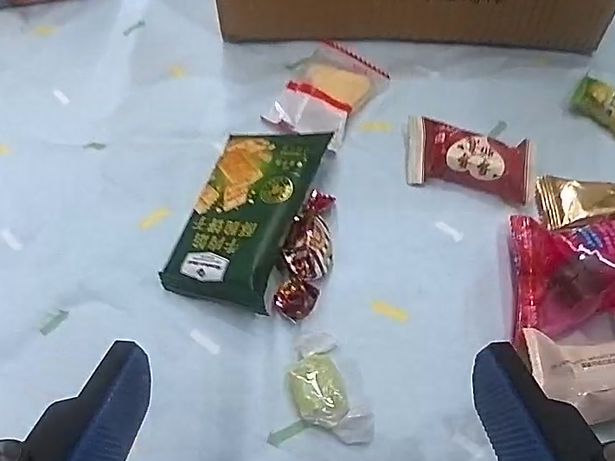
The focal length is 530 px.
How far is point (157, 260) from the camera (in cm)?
22.5
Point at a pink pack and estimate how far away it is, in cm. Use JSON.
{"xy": [590, 272], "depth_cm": 19.4}
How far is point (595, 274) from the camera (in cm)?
19.2
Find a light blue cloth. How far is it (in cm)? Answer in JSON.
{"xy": [15, 228], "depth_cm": 23.3}
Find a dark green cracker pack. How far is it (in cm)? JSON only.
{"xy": [235, 220], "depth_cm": 21.5}
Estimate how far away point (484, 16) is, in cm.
27.1
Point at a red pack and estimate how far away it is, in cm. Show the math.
Position in the image: (469, 163)
Opposite edges: (407, 148), (530, 173)
Apparent span = sqrt((530 - 407)^2 + (173 - 148)^2) = 126 px
Real span: about 6.0 cm
Distance = focal length * real span / apparent span = 530 * 6.0 / 126 = 25.2 cm
